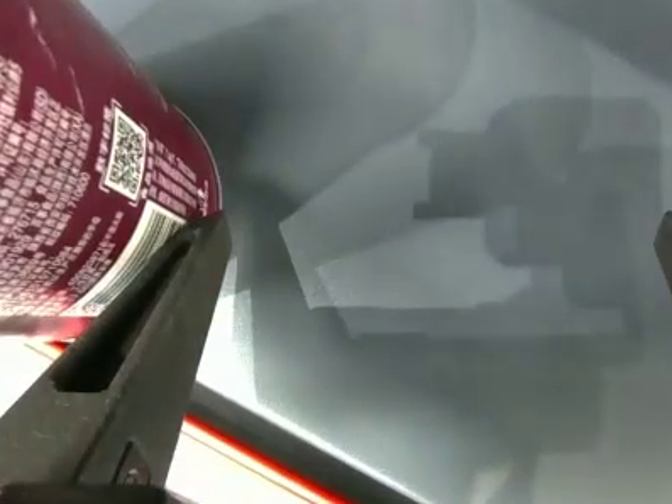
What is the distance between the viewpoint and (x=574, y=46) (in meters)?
0.154

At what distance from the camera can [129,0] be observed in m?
0.163

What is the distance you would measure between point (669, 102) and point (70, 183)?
0.507 feet

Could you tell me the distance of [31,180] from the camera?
82 mm

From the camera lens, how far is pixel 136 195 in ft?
0.345

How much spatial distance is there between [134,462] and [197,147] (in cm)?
7.3

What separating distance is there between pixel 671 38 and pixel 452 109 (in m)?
0.071

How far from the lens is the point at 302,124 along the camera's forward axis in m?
0.153

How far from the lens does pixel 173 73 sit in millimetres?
158

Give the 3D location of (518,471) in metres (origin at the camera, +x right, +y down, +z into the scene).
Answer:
(0.047, 0.056, 0.138)

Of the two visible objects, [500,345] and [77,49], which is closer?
[77,49]

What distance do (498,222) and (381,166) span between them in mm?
35

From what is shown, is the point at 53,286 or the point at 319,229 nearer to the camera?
the point at 53,286

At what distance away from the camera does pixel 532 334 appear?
0.143m

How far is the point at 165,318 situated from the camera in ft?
0.310

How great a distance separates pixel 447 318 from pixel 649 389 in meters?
0.058

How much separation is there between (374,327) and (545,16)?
103 mm

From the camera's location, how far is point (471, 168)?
15.0 cm

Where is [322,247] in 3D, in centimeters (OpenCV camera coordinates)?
(-0.3, -0.1, 14.8)

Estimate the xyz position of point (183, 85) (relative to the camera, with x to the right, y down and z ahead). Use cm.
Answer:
(-4.1, -4.5, 15.7)

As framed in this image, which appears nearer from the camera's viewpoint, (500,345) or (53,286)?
(53,286)
